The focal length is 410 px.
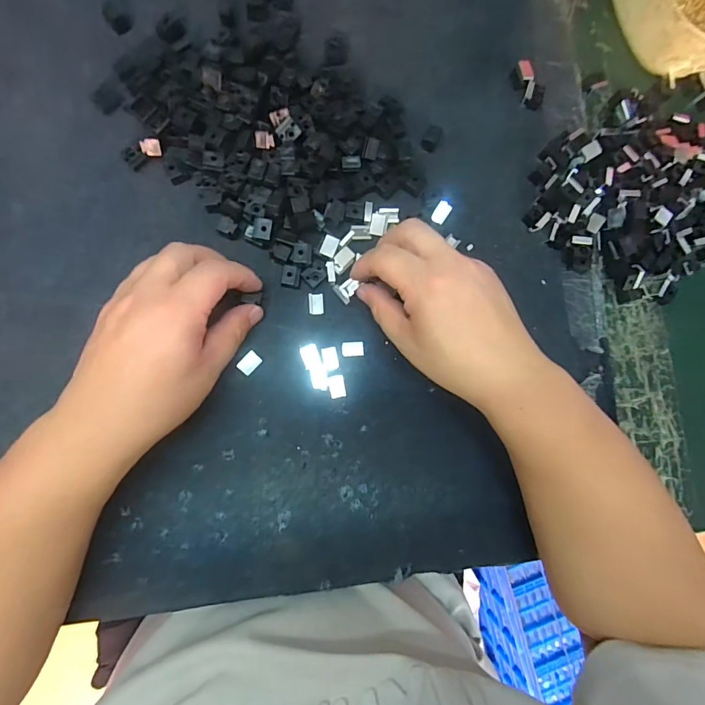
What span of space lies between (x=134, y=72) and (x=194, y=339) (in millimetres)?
229

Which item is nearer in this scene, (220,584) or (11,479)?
(11,479)

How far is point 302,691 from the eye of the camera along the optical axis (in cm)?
26.2

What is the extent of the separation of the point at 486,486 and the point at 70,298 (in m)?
0.347

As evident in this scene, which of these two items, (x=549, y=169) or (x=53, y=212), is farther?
(x=549, y=169)

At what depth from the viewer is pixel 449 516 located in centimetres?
32.1

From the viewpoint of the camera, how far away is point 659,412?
0.358 meters

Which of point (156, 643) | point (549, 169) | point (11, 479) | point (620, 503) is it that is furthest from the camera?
point (549, 169)

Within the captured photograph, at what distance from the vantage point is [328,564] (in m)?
0.306

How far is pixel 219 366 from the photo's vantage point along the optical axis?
0.917 ft

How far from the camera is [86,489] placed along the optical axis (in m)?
0.230

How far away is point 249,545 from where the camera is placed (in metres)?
0.301

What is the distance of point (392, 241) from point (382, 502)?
195mm

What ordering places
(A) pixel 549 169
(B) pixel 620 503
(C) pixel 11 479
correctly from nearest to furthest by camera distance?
(C) pixel 11 479 → (B) pixel 620 503 → (A) pixel 549 169

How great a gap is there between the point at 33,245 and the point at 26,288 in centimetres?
3.3

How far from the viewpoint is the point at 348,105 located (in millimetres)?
335

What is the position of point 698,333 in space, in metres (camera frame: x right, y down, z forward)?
(0.396, -0.021, 0.469)

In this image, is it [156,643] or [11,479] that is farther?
[156,643]

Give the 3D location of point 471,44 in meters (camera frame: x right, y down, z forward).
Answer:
(0.107, -0.277, 0.367)

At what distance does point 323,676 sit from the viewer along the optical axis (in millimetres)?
267

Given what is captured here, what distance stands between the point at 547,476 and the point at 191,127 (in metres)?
0.352

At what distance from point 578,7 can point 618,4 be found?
0.118 ft

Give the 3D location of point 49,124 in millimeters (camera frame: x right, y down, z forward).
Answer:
(-234, -175, 316)
